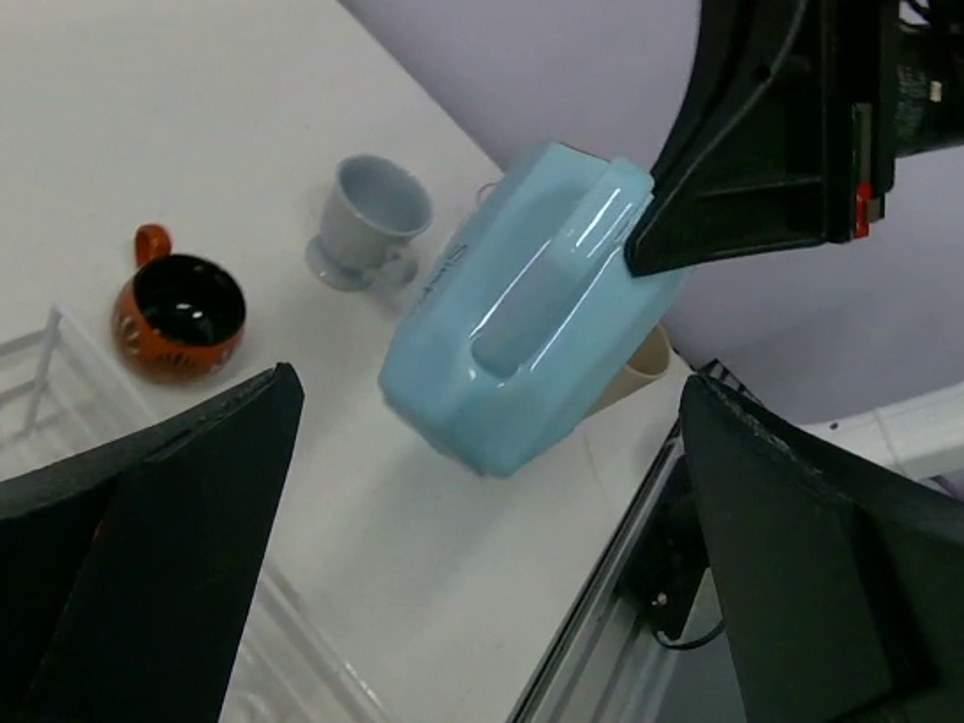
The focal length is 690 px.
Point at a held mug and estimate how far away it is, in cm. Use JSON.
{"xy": [519, 309], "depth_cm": 22.2}
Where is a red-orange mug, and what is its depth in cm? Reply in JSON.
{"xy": [180, 313], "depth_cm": 48.6}
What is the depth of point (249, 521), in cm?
12.4
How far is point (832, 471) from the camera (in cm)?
9.1
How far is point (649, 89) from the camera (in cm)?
78.5
